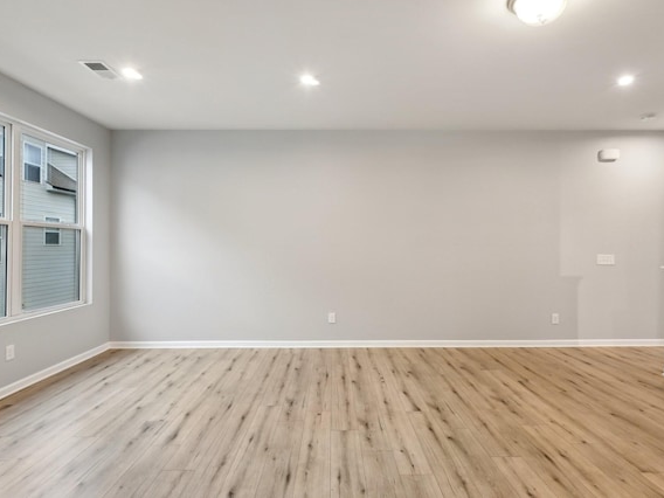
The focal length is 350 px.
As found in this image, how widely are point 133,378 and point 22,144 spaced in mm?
2420

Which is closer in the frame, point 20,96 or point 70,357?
point 20,96

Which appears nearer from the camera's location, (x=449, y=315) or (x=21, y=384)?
(x=21, y=384)

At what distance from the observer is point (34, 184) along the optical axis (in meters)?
3.45

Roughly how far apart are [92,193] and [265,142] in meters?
2.13

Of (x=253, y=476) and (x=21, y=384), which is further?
(x=21, y=384)

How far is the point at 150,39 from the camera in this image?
8.05ft

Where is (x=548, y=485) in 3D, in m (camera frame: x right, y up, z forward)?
(1.15, -1.25, 1.87)

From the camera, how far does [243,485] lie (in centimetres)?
187

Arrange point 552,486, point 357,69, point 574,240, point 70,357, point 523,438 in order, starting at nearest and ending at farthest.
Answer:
point 552,486
point 523,438
point 357,69
point 70,357
point 574,240

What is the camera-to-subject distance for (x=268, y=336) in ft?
14.5

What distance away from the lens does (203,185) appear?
444 cm

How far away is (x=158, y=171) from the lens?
443 cm

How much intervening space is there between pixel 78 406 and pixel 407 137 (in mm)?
4328

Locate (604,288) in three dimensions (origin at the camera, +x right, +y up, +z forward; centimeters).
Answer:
(347, -50, 449)

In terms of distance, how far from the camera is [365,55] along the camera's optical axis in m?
2.65

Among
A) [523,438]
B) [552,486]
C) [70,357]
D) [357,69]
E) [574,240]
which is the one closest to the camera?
[552,486]

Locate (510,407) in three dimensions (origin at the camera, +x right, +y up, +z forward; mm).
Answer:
(1402, -1246, 2775)

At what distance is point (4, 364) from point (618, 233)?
671 cm

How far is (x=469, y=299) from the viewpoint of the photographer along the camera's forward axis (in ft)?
14.6

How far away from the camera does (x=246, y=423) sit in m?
2.52

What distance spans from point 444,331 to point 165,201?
3.89 meters

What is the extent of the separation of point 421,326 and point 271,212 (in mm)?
2381
